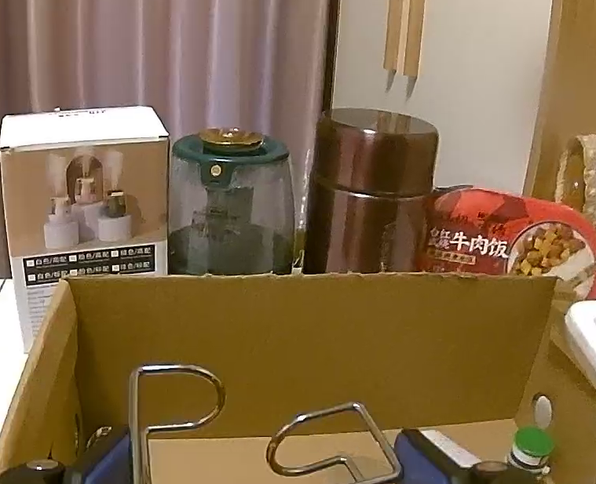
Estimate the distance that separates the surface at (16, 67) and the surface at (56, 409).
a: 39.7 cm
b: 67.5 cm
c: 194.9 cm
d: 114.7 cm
d
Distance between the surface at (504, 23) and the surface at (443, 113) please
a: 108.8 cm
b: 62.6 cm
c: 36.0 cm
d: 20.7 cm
d
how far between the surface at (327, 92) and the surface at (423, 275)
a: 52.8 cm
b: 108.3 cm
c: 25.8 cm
b
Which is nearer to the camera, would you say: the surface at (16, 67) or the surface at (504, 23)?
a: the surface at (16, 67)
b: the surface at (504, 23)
b
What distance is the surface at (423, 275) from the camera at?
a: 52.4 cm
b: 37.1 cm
b
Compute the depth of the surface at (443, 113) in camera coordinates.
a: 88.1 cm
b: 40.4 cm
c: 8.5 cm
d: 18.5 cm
a
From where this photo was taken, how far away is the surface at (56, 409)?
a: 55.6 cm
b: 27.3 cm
b
